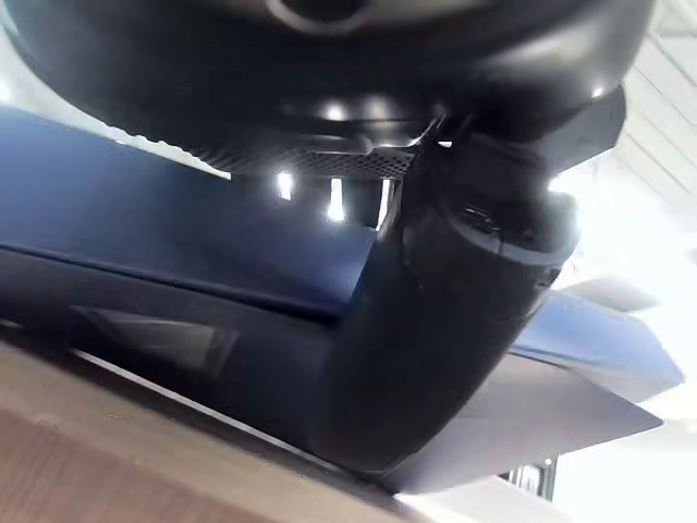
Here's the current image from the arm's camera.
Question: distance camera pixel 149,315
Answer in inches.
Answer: It's about 3.2 in away.

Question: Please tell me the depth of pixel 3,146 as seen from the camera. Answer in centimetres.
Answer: About 8.2 cm from the camera.

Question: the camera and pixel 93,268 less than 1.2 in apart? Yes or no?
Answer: No.

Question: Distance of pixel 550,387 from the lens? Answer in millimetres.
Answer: Estimated at 127 mm.

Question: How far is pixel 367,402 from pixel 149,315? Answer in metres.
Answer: It comes to 0.059 m.

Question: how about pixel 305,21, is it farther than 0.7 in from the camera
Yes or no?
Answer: Yes.

